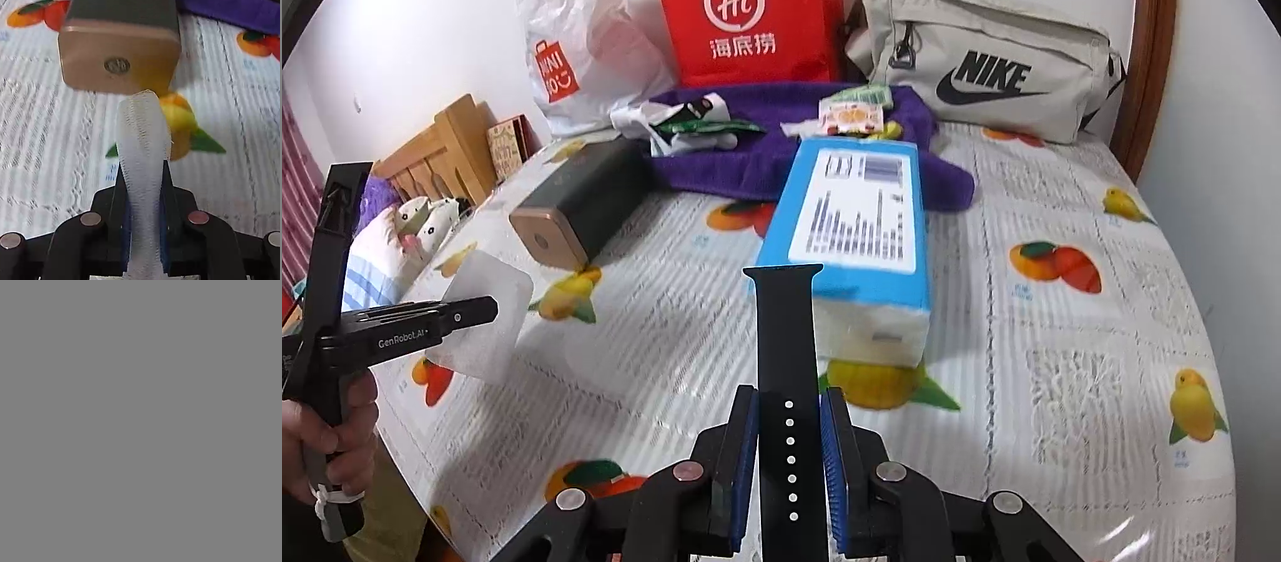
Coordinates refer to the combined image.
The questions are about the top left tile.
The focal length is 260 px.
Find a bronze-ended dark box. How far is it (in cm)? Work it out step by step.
Position in the image: (121, 24)
Opposite edges: (65, 18), (179, 30)
Apparent size = sqrt((179 - 65)^2 + (30 - 18)^2) = 115 px
True size ≈ 7.4 cm
Depth = focal length * true size / apparent size = 260 * 7.4 / 115 = 16.7 cm
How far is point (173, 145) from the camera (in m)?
0.184
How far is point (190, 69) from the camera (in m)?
0.230
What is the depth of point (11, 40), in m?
0.219
